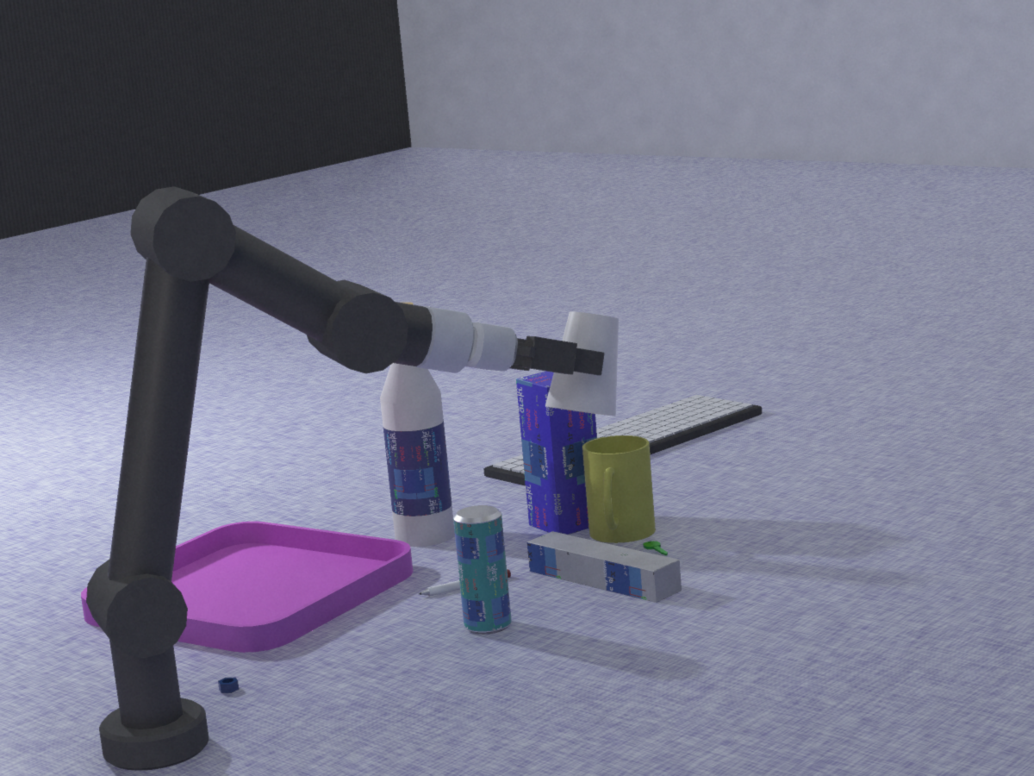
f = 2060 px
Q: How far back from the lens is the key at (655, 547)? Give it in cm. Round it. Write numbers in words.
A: Two hundred forty-nine centimetres.
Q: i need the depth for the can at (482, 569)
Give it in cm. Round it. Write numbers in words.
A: Two hundred twenty-four centimetres.
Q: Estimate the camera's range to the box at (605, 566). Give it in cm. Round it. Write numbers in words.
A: Two hundred thirty-six centimetres.
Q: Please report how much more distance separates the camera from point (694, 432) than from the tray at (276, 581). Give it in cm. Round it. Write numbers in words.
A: Forty-five centimetres.
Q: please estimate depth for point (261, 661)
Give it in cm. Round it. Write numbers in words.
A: Two hundred twenty-four centimetres.
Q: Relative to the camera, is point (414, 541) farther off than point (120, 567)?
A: Yes.
